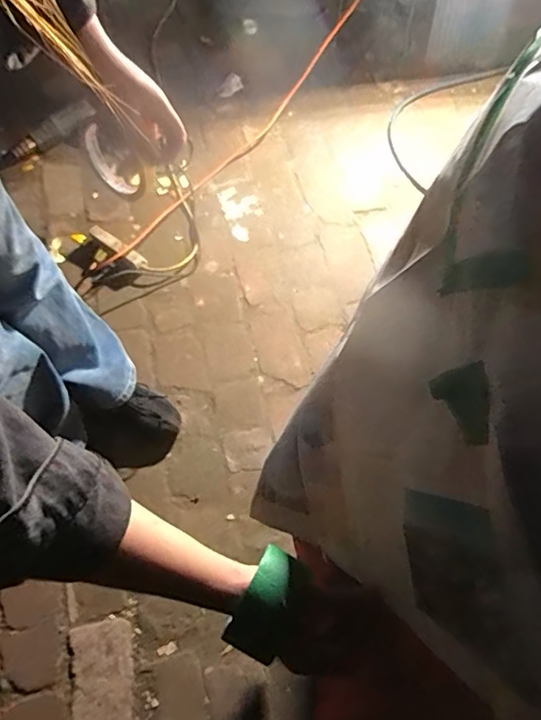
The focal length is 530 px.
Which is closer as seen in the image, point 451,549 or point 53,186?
point 451,549

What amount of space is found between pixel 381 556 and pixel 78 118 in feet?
4.833

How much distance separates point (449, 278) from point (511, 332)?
0.085 meters

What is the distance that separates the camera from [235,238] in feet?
4.509

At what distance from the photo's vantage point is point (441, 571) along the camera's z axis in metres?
0.324

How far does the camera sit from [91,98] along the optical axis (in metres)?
0.508

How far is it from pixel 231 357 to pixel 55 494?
866 mm

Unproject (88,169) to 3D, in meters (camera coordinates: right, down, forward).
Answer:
(-0.496, -0.518, 1.436)

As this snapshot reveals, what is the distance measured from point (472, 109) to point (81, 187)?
3.902ft

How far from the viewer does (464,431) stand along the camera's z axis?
293 mm

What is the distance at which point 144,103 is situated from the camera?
0.495m

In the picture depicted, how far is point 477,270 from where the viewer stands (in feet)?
0.992

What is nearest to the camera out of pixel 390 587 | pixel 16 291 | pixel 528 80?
pixel 528 80

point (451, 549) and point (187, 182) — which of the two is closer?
point (451, 549)

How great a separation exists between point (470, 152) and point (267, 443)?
2.741ft

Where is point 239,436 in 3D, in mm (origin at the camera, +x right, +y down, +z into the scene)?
(-65, 163, 1121)

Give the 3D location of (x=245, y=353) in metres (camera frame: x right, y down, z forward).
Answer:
(-0.058, -0.016, 1.213)

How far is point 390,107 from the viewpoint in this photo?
1.632 metres

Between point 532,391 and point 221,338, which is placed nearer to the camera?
point 532,391

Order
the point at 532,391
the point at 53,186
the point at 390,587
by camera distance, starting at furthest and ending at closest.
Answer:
the point at 53,186
the point at 390,587
the point at 532,391

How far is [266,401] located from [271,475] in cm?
42.5

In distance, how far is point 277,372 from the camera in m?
1.188

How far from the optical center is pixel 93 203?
140.1cm
